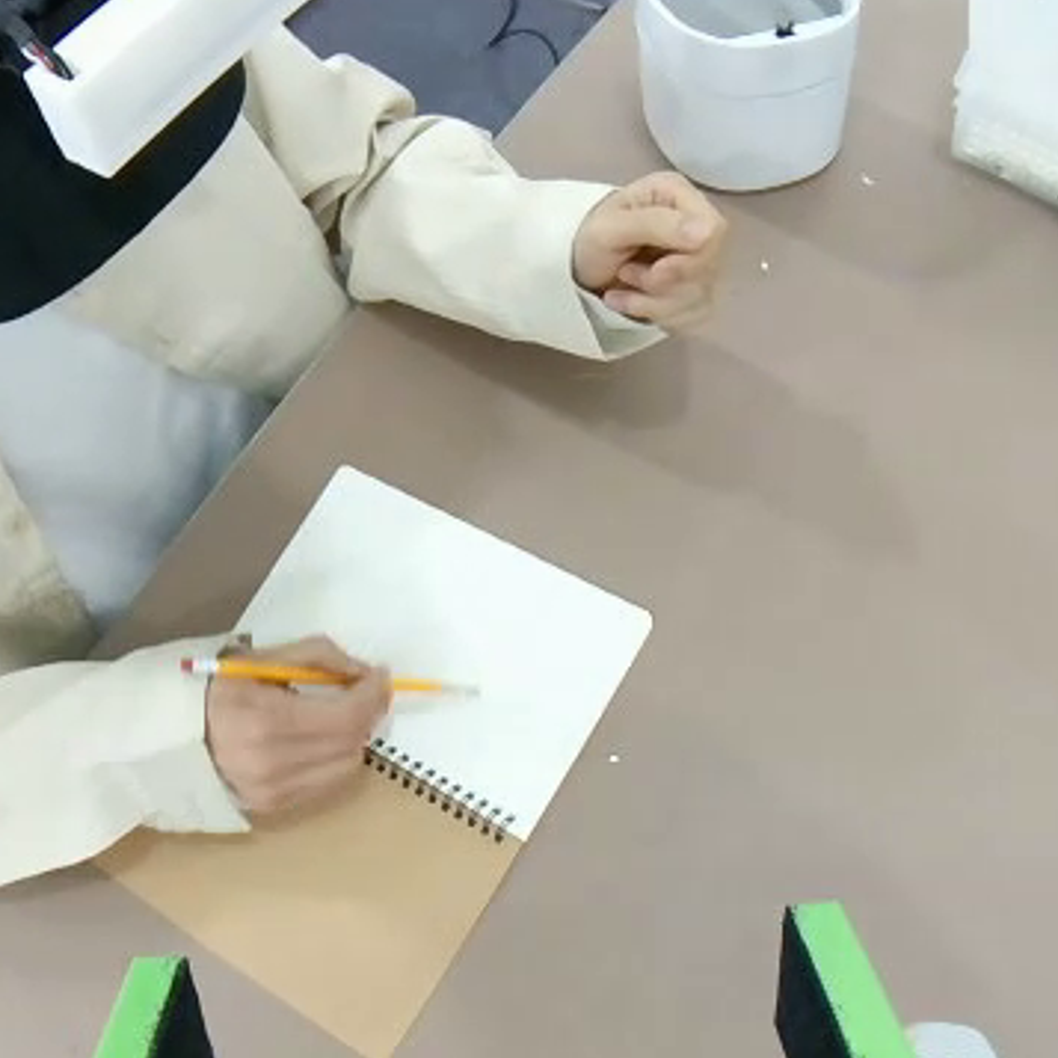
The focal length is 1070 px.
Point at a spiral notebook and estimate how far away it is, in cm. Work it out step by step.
Location: (345, 902)
Opposite edges: (240, 971), (498, 541)
Span in the image = sqrt((498 - 240)^2 + (971 - 541)^2) = 501 px
Actual span: about 28.0 cm
Depth = focal length * actual span / span in the image = 1070 * 28.0 / 501 = 59.8 cm
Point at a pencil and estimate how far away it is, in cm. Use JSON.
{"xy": [259, 671], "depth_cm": 52.7}
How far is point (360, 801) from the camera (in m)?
0.578
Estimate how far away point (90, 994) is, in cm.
57.8
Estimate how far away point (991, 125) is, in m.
0.578
